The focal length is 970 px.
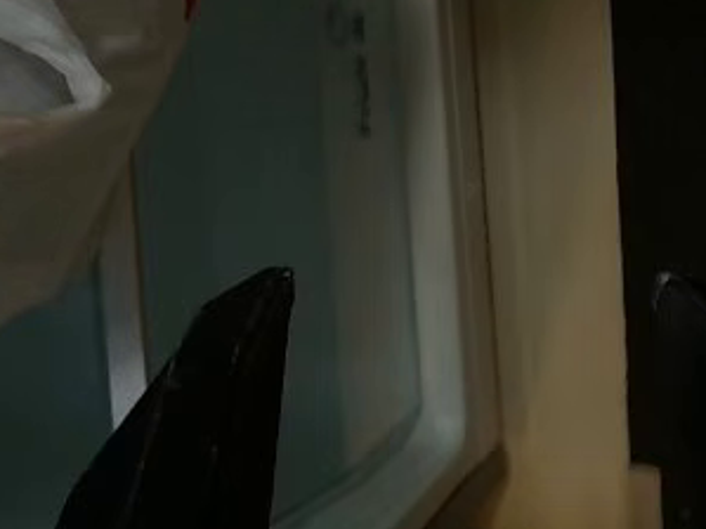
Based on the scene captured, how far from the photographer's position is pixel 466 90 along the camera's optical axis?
19.64 inches

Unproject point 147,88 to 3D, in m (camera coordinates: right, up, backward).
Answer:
(-0.044, 0.038, -0.207)

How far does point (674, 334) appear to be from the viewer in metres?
0.102

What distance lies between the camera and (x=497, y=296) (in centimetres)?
55.5

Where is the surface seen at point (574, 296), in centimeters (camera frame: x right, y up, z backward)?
(12.5, -1.7, -53.6)

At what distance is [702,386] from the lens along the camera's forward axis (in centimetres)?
9.3

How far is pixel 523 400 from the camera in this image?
1.825 ft

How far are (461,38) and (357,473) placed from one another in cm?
23.0

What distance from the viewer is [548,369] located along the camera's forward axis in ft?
1.796

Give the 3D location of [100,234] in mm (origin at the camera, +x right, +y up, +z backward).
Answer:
(-67, 8, -256)

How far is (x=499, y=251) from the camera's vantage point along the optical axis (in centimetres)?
55.1

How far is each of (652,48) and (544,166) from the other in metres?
0.088

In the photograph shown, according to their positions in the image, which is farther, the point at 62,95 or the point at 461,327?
the point at 461,327

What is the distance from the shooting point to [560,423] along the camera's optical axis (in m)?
0.548

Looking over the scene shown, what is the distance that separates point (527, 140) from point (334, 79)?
169mm

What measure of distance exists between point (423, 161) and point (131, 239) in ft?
0.770

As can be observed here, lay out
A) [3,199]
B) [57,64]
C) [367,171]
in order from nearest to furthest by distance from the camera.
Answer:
[57,64] < [3,199] < [367,171]

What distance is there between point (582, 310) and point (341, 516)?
210 mm

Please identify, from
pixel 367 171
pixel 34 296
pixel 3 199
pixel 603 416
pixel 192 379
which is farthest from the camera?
pixel 603 416

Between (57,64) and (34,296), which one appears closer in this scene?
(57,64)

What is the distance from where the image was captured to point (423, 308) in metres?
0.486

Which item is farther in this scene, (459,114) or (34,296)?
(459,114)

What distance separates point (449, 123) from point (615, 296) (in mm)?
141
